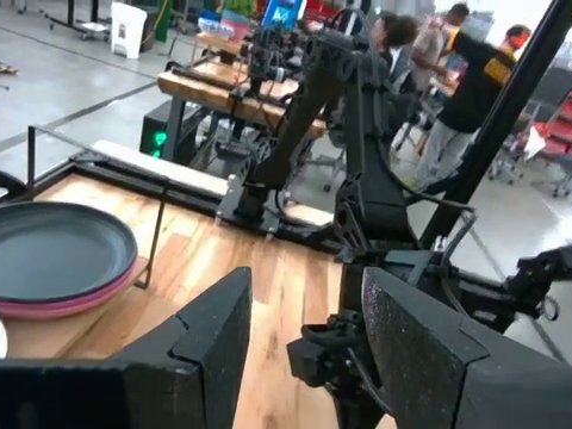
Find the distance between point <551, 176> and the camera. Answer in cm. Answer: About 550.5 cm
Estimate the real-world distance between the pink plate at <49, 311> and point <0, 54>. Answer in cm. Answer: About 483.5 cm
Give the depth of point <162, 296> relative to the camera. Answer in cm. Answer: About 56.2 cm
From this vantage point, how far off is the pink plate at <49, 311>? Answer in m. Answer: About 0.388 m
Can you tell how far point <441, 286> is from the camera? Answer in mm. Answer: About 350 mm
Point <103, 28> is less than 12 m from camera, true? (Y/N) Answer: Y
